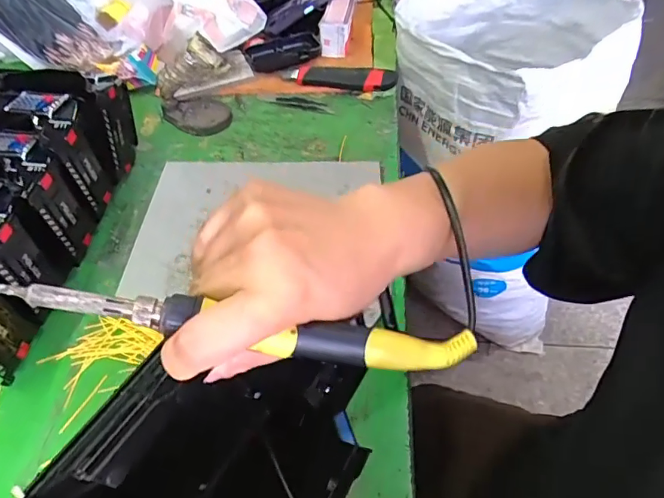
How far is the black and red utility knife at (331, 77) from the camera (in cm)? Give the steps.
Edge pixels: (282, 76), (397, 80)
Real size parallel to the image plane ≈ 16.0 cm
Apparent size = √((397 - 282)² + (80 - 76)²) = 115 px
Focal length ≈ 480 px
Distance = focal length · real size / apparent size = 480 · 16.0 / 115 = 66.8 cm
